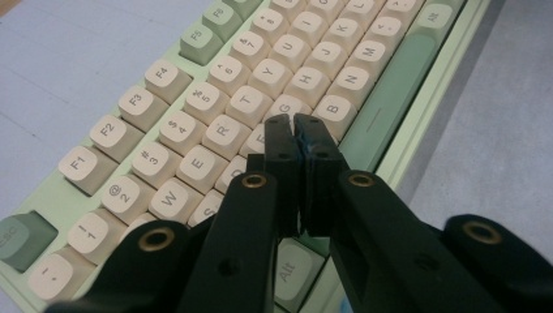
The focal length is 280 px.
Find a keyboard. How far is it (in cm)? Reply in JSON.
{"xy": [215, 98], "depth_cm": 13.4}
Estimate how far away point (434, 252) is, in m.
0.05
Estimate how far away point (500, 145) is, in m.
0.14
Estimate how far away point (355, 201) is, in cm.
6.9
